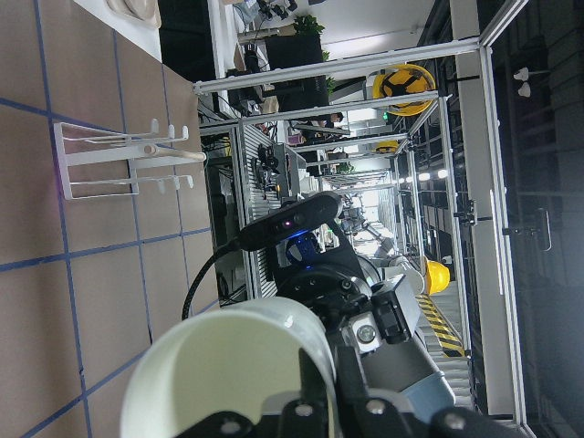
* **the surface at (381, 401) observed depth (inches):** 4.5
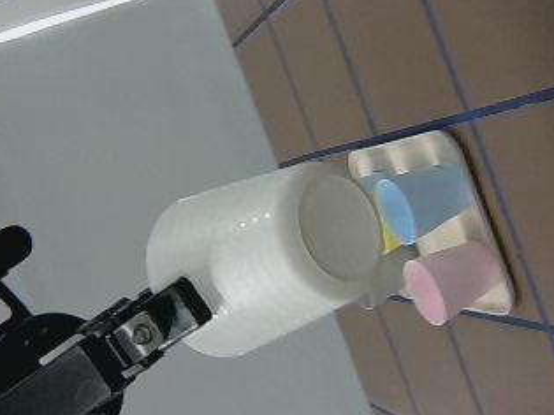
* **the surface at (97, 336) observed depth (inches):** 14.1
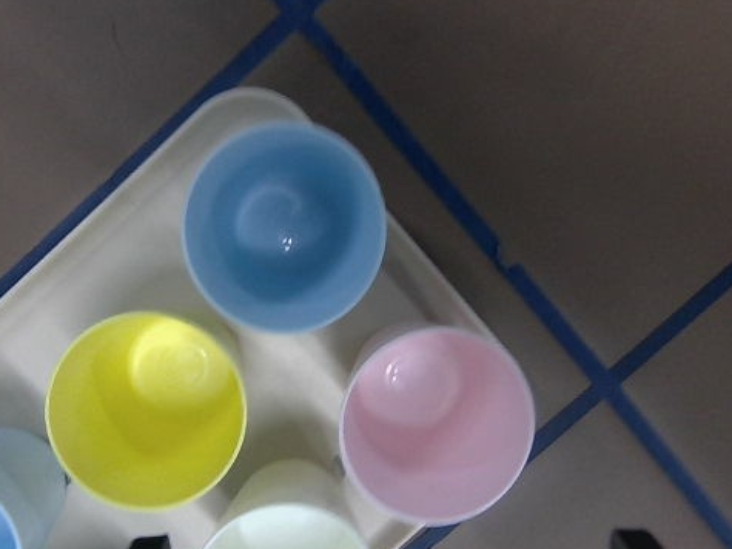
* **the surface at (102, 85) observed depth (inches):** 13.2
